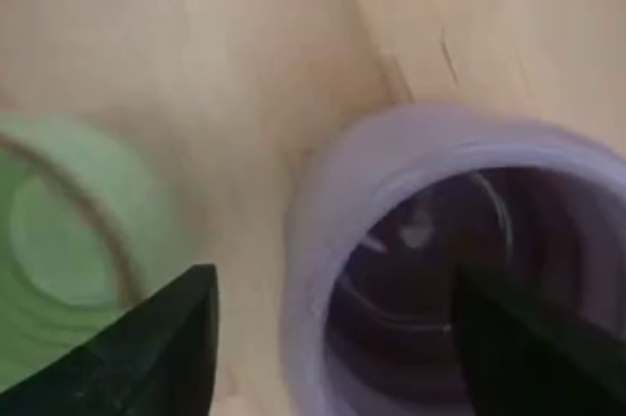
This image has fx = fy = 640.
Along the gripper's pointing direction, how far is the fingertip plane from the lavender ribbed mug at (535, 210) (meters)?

about 0.074 meters

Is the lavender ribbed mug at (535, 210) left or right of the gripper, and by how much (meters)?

0.063 meters right

